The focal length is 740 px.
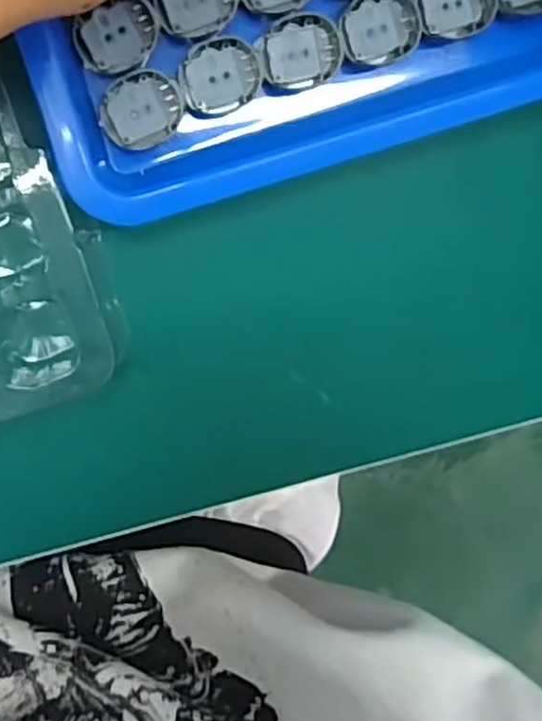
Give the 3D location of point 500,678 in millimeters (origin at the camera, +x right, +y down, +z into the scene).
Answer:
(73, 102, 266)

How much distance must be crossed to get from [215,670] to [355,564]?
868mm

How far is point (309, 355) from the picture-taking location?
297 mm

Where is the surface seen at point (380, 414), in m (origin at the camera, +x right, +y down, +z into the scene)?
(0.043, 0.020, 0.309)

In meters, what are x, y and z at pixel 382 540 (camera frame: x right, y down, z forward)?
(0.156, 0.256, 1.147)

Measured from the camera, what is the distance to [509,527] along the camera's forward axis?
1.124 m

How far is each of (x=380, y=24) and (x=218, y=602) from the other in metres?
0.230

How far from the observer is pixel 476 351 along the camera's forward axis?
0.317 m

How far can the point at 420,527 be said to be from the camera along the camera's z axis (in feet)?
3.752

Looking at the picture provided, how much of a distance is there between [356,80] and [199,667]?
23.3 centimetres

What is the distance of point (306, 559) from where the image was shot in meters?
0.433

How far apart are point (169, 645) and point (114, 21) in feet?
0.792

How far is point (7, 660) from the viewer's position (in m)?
0.316

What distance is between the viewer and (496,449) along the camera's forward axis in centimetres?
116.7

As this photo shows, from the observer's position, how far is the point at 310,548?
0.428 metres

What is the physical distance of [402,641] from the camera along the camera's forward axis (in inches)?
10.86

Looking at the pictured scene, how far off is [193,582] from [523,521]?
2.925 ft
